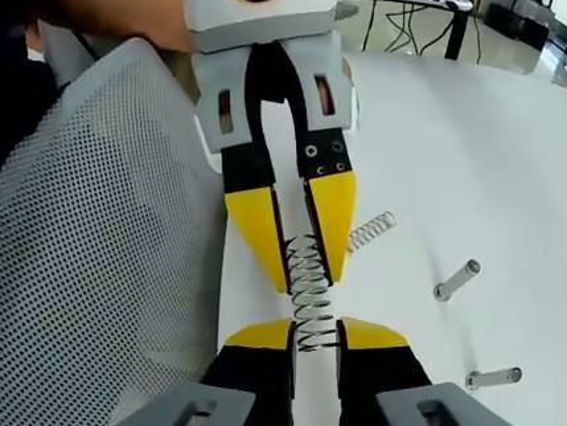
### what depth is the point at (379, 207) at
The camera sees the point at (379, 207) at a depth of 0.260 m.

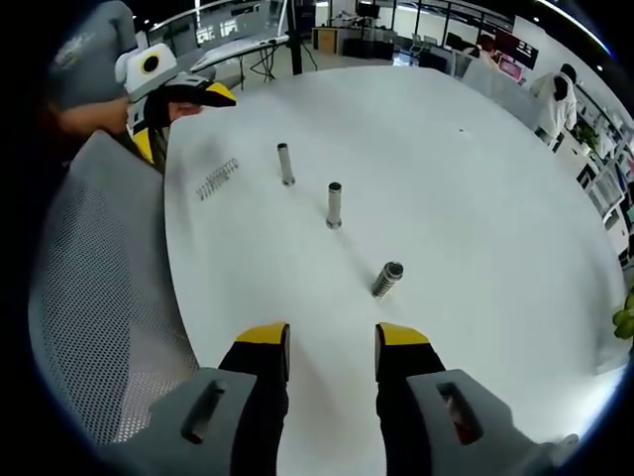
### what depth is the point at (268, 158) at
The camera sees the point at (268, 158) at a depth of 0.298 m.

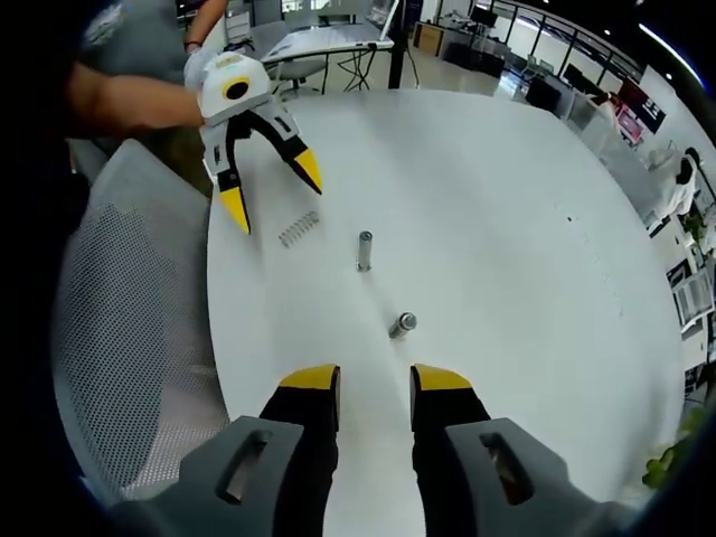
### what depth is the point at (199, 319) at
The camera sees the point at (199, 319) at a depth of 0.236 m.

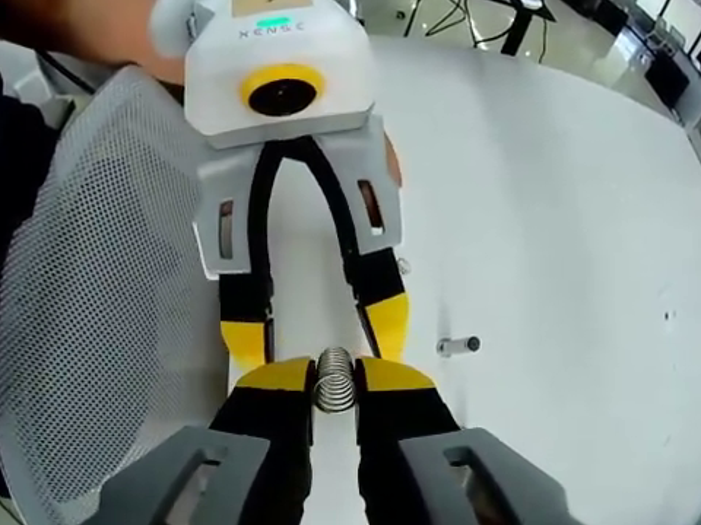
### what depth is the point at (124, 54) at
The camera sees the point at (124, 54) at a depth of 0.137 m.

